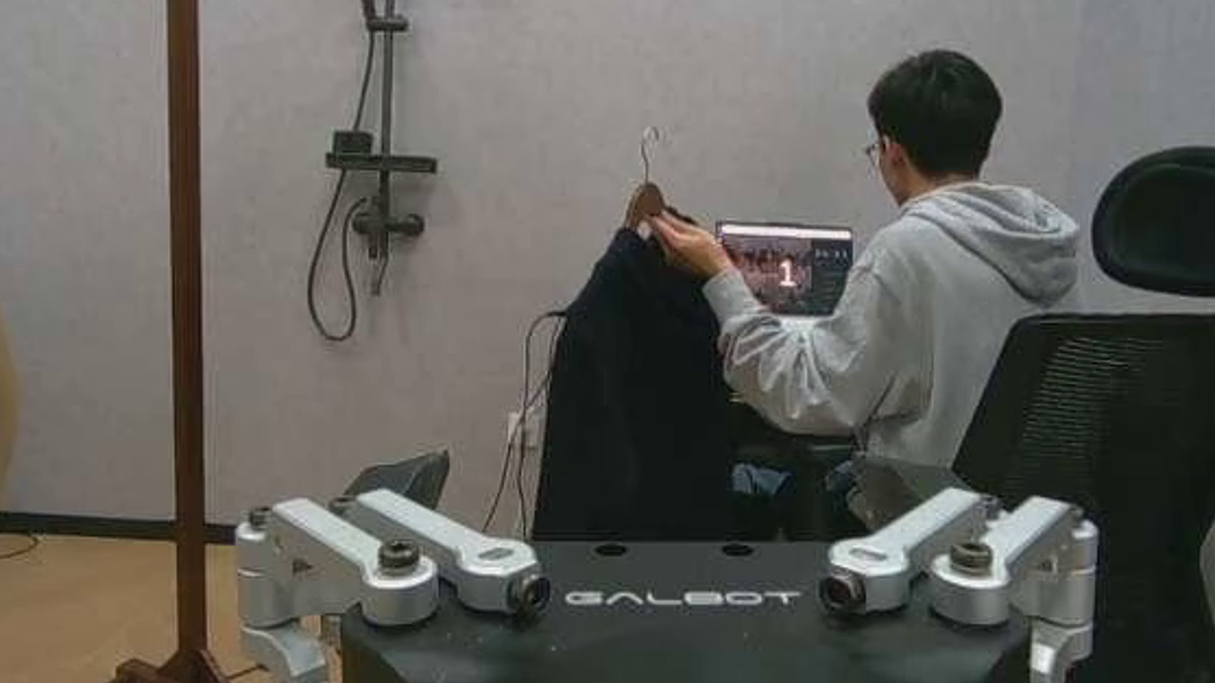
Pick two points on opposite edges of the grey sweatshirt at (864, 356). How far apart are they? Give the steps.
Real size ≈ 50.9 cm
Edge pixels: (748, 402), (1075, 275)
Size in the image = sqrt((1075 - 748)^2 + (402 - 275)^2) = 351 px
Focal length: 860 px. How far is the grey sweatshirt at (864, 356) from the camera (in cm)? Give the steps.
Distance from the camera = focal length * real size / size in the image = 860 * 50.9 / 351 = 124.7 cm
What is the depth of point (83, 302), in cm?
238.6
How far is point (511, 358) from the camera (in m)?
2.355
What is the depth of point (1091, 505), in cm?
102.1
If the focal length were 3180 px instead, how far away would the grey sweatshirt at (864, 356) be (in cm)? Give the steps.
Distance from the camera = focal length * real size / size in the image = 3180 * 50.9 / 351 = 461.1 cm
